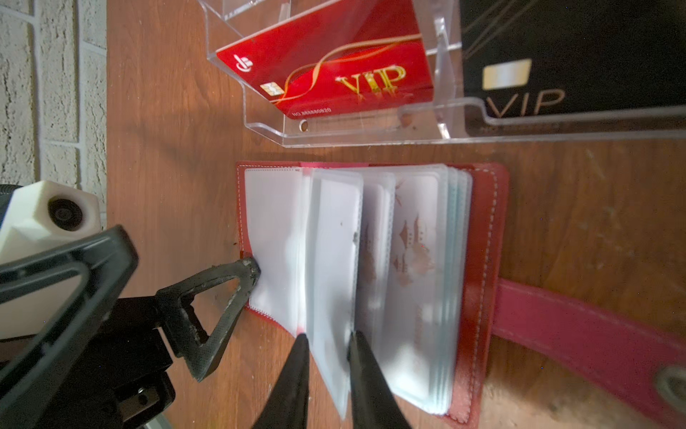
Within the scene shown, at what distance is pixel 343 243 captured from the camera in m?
0.094

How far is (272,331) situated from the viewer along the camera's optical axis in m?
0.172

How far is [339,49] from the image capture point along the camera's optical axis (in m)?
0.091

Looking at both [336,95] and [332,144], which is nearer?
[336,95]

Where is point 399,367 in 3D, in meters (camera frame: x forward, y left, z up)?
(0.097, -0.029, -0.060)

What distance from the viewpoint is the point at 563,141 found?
85 mm

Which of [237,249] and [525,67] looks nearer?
[525,67]

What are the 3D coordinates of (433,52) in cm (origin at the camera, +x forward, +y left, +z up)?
(8.2, -3.6, 5.0)

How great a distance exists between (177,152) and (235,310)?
169 mm

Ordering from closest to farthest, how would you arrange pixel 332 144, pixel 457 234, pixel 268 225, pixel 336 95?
pixel 457 234
pixel 336 95
pixel 332 144
pixel 268 225

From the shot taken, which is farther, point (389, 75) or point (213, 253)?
point (213, 253)

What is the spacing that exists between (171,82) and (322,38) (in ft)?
0.766

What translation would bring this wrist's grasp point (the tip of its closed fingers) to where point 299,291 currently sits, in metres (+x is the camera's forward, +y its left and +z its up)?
(0.044, 0.016, 0.006)

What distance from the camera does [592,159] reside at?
0.081m

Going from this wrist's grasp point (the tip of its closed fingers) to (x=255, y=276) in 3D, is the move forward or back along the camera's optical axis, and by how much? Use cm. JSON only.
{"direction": "forward", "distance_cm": 7.4}

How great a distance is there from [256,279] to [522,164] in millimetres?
160

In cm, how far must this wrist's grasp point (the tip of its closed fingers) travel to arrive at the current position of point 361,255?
3.6

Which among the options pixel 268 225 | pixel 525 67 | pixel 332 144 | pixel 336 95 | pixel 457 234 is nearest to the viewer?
pixel 525 67

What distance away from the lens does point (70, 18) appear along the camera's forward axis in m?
0.382

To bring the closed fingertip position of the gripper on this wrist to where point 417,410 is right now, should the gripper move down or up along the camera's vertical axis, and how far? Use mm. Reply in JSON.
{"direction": "down", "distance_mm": 41}

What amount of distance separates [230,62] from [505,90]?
0.364 ft

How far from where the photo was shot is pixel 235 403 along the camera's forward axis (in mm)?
200

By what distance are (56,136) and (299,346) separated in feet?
1.788

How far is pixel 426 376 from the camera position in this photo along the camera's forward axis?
0.308 ft

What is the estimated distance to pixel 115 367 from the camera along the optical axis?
0.133 meters

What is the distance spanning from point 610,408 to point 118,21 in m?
0.548

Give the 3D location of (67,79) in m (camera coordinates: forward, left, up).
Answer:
(0.387, 0.421, 0.197)
